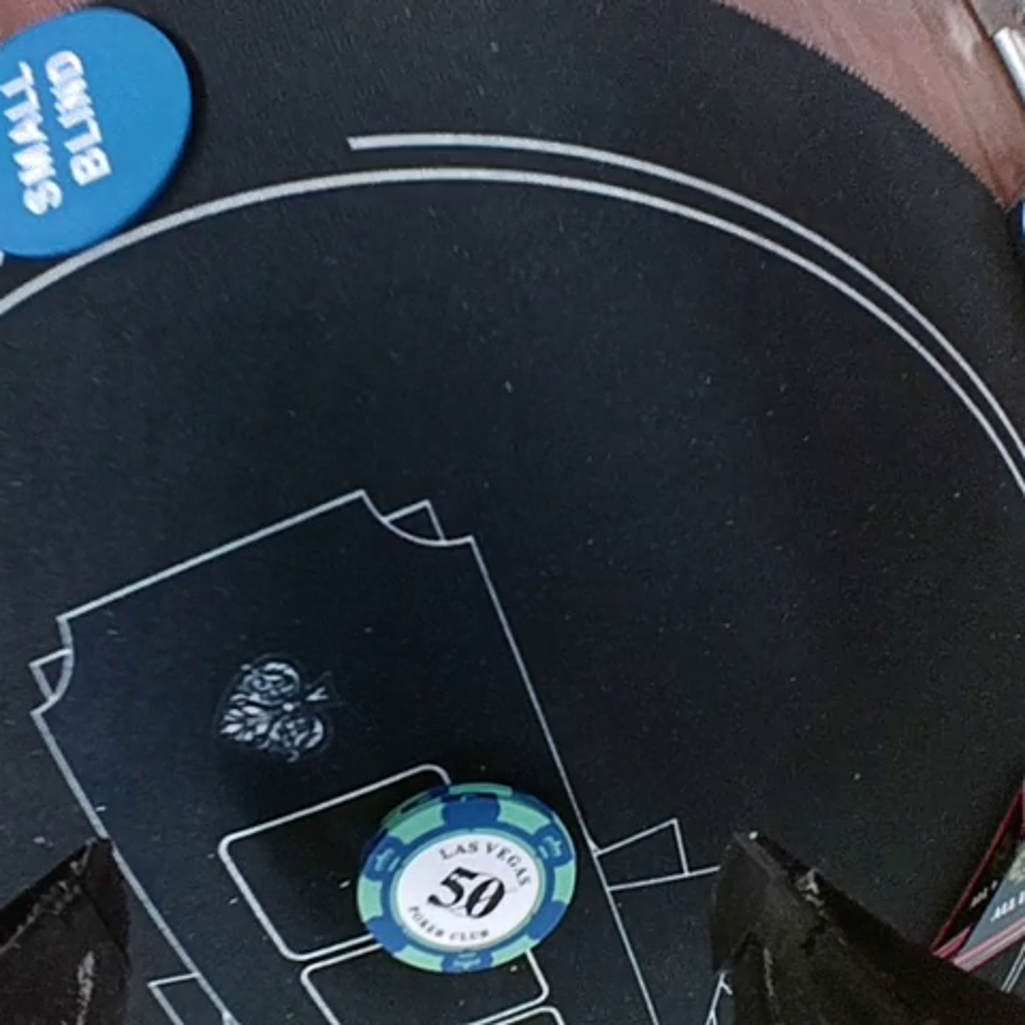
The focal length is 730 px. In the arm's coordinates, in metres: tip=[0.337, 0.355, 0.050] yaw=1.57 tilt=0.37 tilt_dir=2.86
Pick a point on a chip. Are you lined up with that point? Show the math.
Chip: pixel (470, 870)
Spot straight below the gripper: (412, 819)
Gap right in the picture: about 0.011 m
Gap up in the picture: about -0.012 m
Picture right, in the arm's axes = (cos(yaw), sin(yaw)) = (cos(1.57), sin(1.57)) = (0.001, 1.000)
Picture up, in the arm's axes = (-sin(yaw), cos(yaw)) = (-1.000, 0.001)
Move = gap right * picture right + gap up * picture up = 0.011 * (0.001, 1.000) + (-0.012) * (-1.000, 0.001) = (0.012, 0.011) m
Target = tip + move = (0.337, 0.355) + (0.012, 0.011) = (0.349, 0.366) m
Length of the move = sqrt(0.012^2 + 0.011^2) = 0.016 m
Lined up (within 0.02 m)? 0.016 < 0.02, so yes
